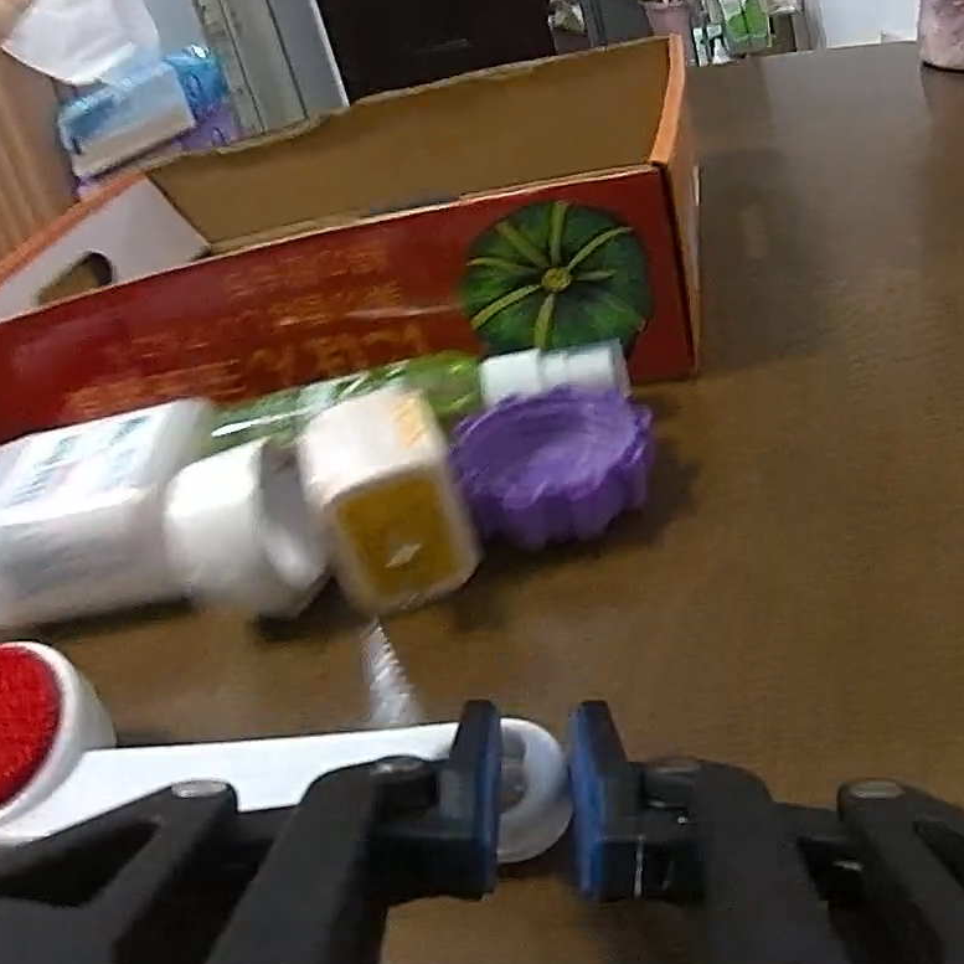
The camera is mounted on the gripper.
If the yellow-faced plug and the purple cap seen at [555, 465] traded places in a tray, with the yellow-faced plug moving to where the purple cap seen at [555, 465] is, which way in the image would the yellow-faced plug move, right or left?
Answer:
right
Always grabbing the rightmost remaining item in view, which of the yellow-faced plug or the purple cap seen at [555, 465] gets picked second?
Answer:
the yellow-faced plug
